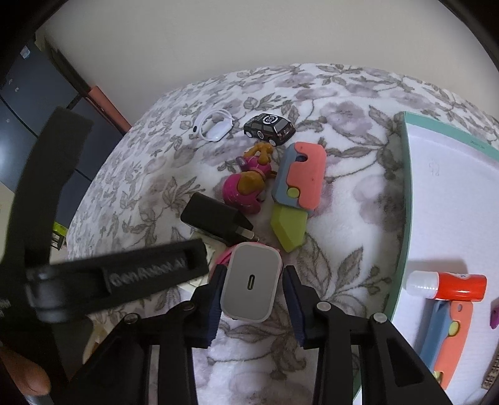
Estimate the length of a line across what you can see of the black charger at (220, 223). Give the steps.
Actual size: about 2.8 cm
Edge pixels: (213, 238), (230, 206)
Size in pixels = sqrt((230 - 213)^2 + (238 - 206)^2) = 36 px
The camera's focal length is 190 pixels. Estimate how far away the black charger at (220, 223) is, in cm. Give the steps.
Distance from the camera = focal length * actual size / size in pixels = 190 * 2.8 / 36 = 14.8 cm
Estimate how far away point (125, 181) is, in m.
0.341
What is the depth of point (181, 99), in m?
0.449
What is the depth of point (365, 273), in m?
0.123
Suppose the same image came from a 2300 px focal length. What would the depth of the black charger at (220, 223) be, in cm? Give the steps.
Distance from the camera = focal length * actual size / size in pixels = 2300 * 2.8 / 36 = 178.9 cm
